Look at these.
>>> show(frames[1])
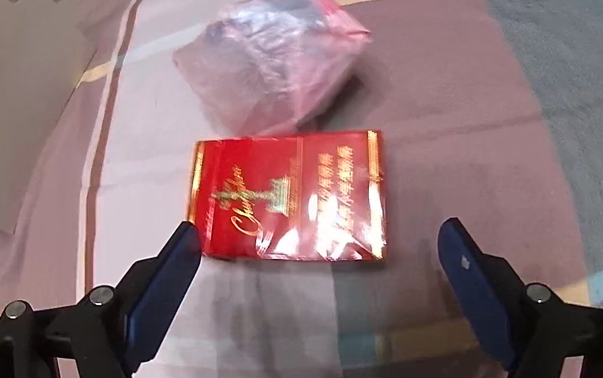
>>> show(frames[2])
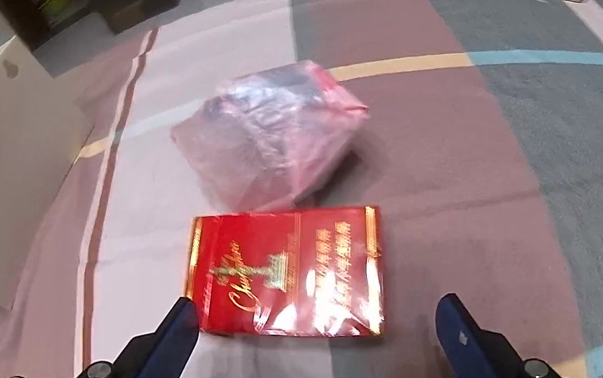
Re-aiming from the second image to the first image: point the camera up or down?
down
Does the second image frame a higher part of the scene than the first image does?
yes
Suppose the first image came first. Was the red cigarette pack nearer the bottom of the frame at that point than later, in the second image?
no
